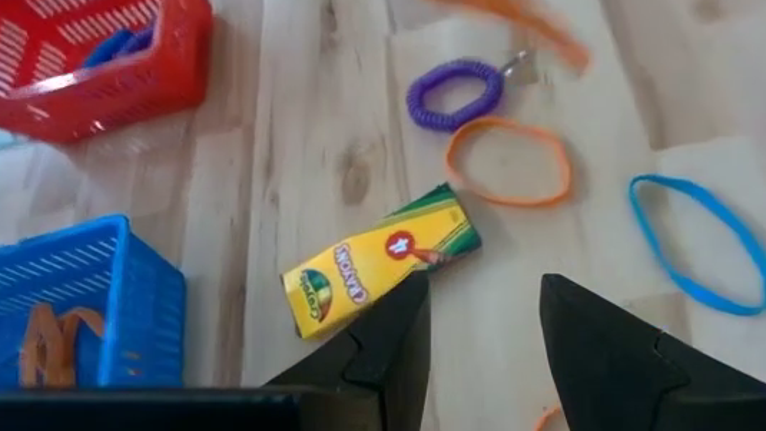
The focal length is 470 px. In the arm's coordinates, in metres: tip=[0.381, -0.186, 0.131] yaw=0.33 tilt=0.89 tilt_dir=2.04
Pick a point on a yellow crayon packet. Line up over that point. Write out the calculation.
Yellow crayon packet: pixel (380, 261)
Spot straight below the gripper: (509, 387)
Gap right in the picture ≈ -0.058 m
Gap up in the picture ≈ 0.057 m
Picture right, in the arm's axes = (cos(yaw), sin(yaw)) = (cos(0.33), sin(0.33)) = (0.946, 0.324)
Picture up, in the arm's axes = (-sin(yaw), cos(yaw)) = (-0.324, 0.946)
Move = gap right * picture right + gap up * picture up = -0.058 * (0.946, 0.324) + 0.057 * (-0.324, 0.946) = (-0.073, 0.035) m
New position = tip + move = (0.381, -0.186) + (-0.073, 0.035) = (0.308, -0.151) m
Length of the move = sqrt((-0.073)^2 + 0.035^2) = 0.081 m
Already lined up (within 0.02 m)? 0.081 >= 0.02, so no
